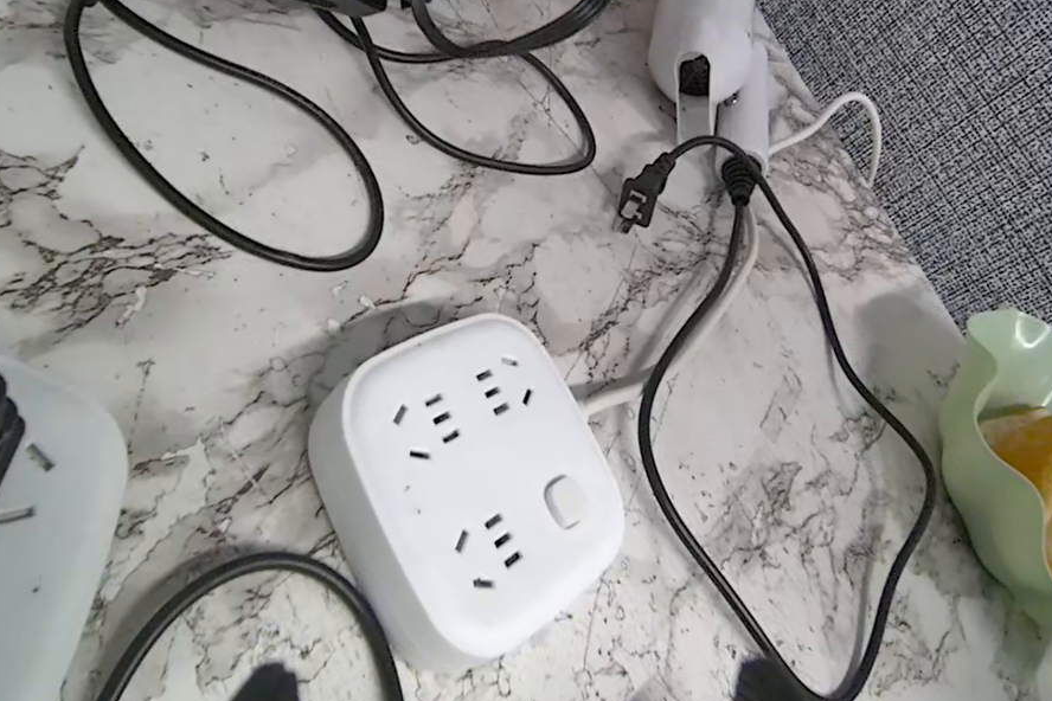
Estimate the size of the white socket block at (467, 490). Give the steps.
Actual size ≈ 9.6 cm
Endpoints: (346, 551), (589, 430)
Apparent size = √((589 - 346)² + (551 - 430)²) = 271 px
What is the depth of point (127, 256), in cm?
25.4
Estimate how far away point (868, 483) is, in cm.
43.9
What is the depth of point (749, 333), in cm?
44.2
